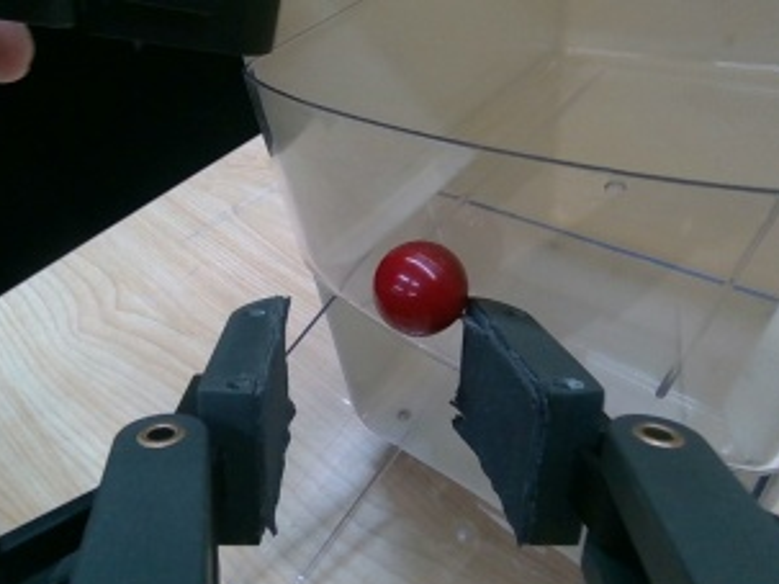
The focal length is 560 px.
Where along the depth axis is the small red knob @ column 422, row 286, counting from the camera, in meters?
Estimated at 0.096m.
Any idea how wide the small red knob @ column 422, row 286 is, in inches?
Close to 0.6in.
